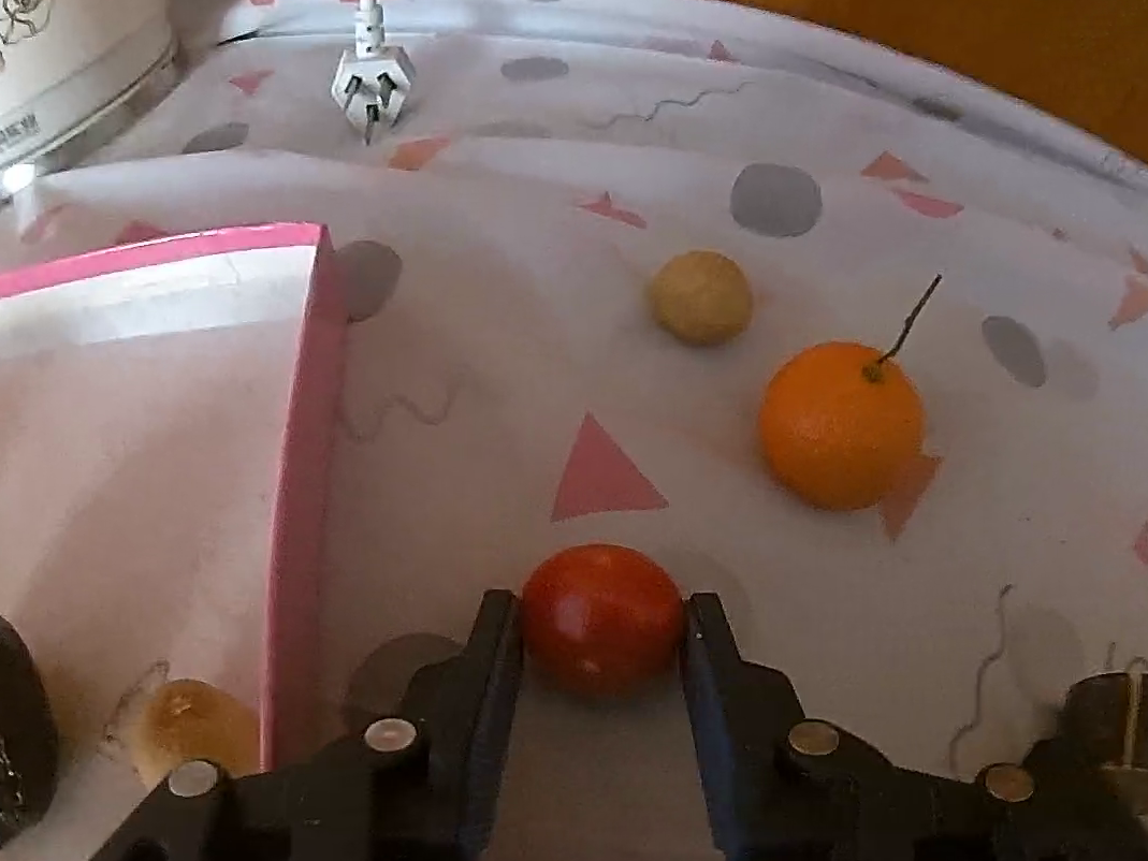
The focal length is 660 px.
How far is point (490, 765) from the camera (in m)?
0.08
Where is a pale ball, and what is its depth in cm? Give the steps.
Position in the image: (698, 298)
Edge pixels: (647, 297), (753, 297)
Span in pixels = 753 − 647 = 106 px
Physical span ≈ 2.9 cm
Distance from the camera = focal length × physical span / span in pixels = 660 × 2.9 / 106 = 18.1 cm
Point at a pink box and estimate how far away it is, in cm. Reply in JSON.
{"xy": [304, 440], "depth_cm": 12.4}
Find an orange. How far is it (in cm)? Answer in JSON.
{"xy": [841, 427], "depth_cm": 13.8}
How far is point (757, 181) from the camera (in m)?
0.20
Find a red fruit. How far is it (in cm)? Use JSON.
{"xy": [601, 617], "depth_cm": 10.9}
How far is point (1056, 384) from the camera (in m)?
0.19
